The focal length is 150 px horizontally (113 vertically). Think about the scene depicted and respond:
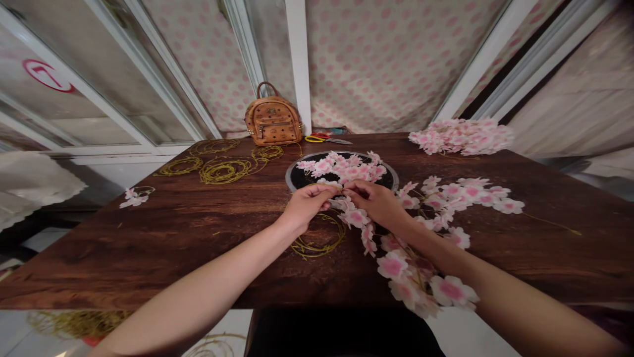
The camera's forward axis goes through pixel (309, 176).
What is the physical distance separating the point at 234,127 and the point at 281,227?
29.90 inches

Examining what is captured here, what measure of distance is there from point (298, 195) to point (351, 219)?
4.07 inches

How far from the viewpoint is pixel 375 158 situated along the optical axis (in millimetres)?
460

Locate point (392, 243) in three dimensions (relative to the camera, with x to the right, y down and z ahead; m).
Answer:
(0.136, 0.146, 0.253)

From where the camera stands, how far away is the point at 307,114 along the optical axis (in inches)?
24.70

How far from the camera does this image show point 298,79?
52.9 centimetres

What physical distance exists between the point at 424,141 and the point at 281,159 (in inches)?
18.85

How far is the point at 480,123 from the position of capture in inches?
18.42

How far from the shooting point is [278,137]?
0.576 metres

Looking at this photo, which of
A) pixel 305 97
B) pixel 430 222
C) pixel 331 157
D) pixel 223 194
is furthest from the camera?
pixel 305 97

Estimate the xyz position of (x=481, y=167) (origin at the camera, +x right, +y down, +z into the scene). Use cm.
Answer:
(50.5, -3.6, 45.4)

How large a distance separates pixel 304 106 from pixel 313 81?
0.157m

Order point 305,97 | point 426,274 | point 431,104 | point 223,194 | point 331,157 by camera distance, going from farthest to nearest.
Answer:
point 431,104 > point 305,97 > point 331,157 > point 223,194 > point 426,274

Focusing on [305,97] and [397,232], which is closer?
[397,232]

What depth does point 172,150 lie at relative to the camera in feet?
2.728

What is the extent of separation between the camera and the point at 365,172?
0.370m

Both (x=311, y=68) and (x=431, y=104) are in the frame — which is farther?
(x=431, y=104)

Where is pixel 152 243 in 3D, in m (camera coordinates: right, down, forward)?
(-0.305, 0.172, 0.299)

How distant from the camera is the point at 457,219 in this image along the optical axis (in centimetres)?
31.4

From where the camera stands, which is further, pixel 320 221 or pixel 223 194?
pixel 223 194

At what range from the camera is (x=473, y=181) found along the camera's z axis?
13.72 inches

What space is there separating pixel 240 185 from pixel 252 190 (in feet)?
0.152

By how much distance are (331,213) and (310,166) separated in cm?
18.1
